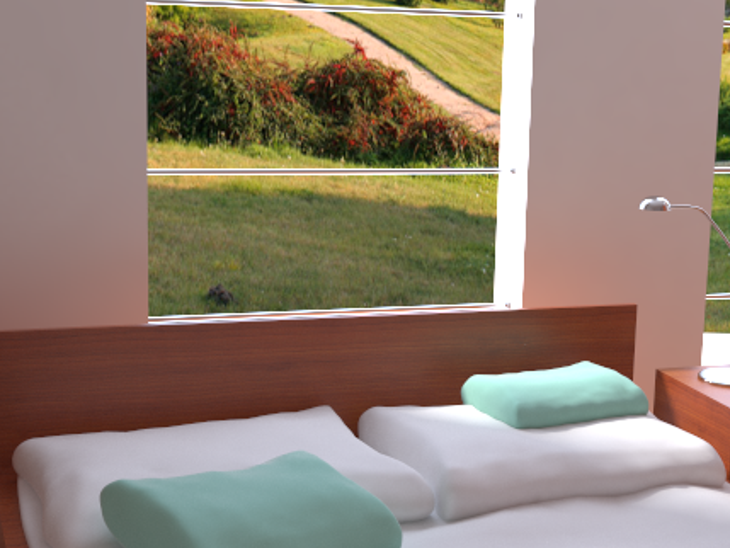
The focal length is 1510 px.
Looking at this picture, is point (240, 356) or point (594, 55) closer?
point (240, 356)

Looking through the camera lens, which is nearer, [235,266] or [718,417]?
[718,417]

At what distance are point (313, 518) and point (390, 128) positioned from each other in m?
3.29

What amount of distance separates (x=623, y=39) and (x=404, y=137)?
211 cm

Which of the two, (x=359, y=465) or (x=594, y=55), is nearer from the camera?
(x=359, y=465)

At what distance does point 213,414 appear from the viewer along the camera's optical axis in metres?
3.24

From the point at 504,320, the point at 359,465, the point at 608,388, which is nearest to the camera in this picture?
the point at 359,465

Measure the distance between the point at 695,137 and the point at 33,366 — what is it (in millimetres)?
1684

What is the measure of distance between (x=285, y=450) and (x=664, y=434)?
2.50 feet

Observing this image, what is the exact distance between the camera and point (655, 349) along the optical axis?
3.80 meters

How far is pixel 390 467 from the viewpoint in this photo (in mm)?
2842

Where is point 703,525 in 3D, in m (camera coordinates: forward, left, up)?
(2.74, -0.63, -0.47)

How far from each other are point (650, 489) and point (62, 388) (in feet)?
3.94

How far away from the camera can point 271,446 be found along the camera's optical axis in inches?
116

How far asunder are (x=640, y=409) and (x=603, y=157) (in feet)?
2.59

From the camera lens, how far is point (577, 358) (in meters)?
3.46

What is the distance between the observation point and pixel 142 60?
3.31m

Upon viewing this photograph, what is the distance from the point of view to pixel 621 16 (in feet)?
11.8

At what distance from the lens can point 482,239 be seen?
19.0 feet

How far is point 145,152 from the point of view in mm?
3352

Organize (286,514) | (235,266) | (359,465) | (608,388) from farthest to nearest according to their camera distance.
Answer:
(235,266) > (608,388) > (359,465) > (286,514)

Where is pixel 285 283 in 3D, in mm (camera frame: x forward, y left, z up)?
(5676, 292, -35)

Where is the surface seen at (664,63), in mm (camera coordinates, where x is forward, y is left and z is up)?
(3658, -733, 517)
